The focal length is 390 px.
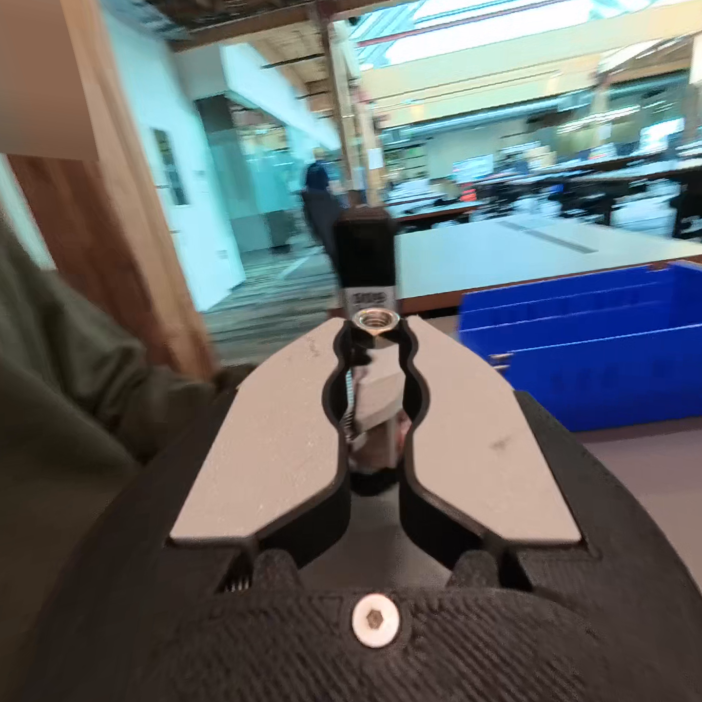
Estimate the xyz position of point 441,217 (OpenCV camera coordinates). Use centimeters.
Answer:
(71.6, -103.2, 297.6)

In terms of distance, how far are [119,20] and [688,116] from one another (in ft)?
15.47

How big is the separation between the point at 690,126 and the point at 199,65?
195.78 inches

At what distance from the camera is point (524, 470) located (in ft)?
0.24

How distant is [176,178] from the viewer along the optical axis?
4514 mm

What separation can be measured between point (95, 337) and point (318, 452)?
37.5 cm

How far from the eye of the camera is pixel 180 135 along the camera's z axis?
183.12 inches

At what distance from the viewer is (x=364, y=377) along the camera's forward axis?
187mm

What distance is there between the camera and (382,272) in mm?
279

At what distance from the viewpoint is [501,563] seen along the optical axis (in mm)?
62

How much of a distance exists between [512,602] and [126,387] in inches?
16.05

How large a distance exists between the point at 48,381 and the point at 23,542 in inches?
5.09

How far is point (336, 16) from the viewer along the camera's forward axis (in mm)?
4432

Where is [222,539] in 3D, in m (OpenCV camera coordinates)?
(-0.020, 0.030, 0.065)

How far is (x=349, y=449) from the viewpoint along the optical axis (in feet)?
0.66

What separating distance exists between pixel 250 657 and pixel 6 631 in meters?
0.24

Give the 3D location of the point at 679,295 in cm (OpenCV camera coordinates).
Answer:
(42.9, -7.2, 48.1)

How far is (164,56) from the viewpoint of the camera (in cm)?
443.9
